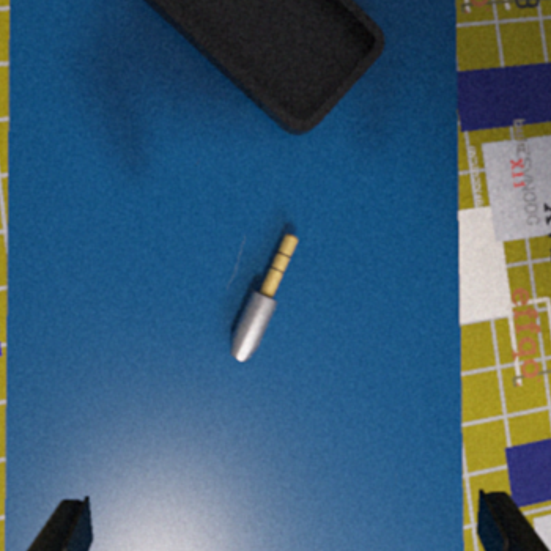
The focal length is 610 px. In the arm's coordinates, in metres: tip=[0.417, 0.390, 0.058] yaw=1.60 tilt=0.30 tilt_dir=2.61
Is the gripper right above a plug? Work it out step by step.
Plug: pixel (260, 306)
Where the gripper would land: (232, 375)
Gap right in the image ~ 0.012 m
Gap up in the image ~ 0.033 m
Image right, in the arm's axes = (cos(yaw), sin(yaw)) = (cos(1.60), sin(1.60)) = (-0.029, 1.000)
Image up, in the arm's axes = (-sin(yaw), cos(yaw)) = (-1.000, -0.029)
Move = gap right * image right + gap up * image up = 0.012 * (-0.029, 1.000) + 0.033 * (-1.000, -0.029) = (-0.033, 0.011) m
Target = tip + move = (0.417, 0.390) + (-0.033, 0.011) = (0.384, 0.401) m
Distance to move = sqrt((-0.033)**2 + 0.011**2) = 0.035 m
Lined up (within 0.02 m)? 0.035 >= 0.02, so no
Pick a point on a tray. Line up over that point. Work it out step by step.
Tray: pixel (258, 10)
Where the gripper would land: (232, 375)
Gap right in the image ~ 0.014 m
Gap up in the image ~ 0.169 m
Image right, in the arm's axes = (cos(yaw), sin(yaw)) = (cos(1.60), sin(1.60)) = (-0.029, 1.000)
Image up, in the arm's axes = (-sin(yaw), cos(yaw)) = (-1.000, -0.029)
Move = gap right * image right + gap up * image up = 0.014 * (-0.029, 1.000) + 0.169 * (-1.000, -0.029) = (-0.169, 0.009) m
Target = tip + move = (0.417, 0.390) + (-0.169, 0.009) = (0.248, 0.399) m
Distance to move = sqrt((-0.169)**2 + 0.009**2) = 0.169 m
Lined up to begin with (within 0.02 m)? 0.169 >= 0.02, so no
